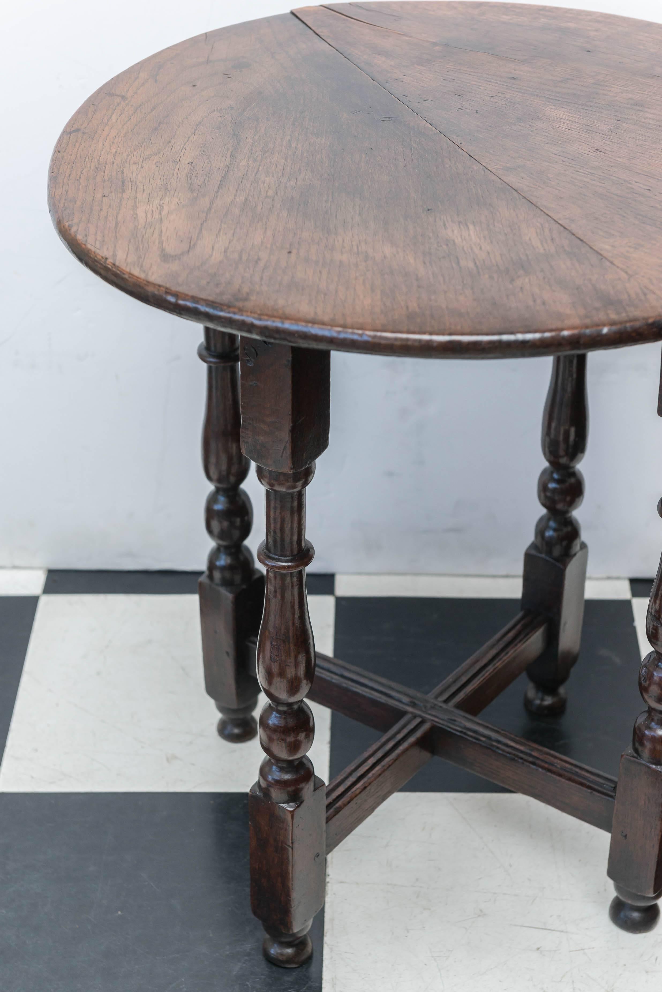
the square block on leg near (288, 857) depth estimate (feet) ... 4.7
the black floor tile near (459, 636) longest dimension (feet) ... 1.0
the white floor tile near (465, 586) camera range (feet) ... 6.6
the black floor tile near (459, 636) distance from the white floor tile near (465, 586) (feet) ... 0.4
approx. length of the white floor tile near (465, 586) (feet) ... 1.1
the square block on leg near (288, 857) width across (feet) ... 0.2
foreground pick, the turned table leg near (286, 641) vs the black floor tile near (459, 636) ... turned table leg
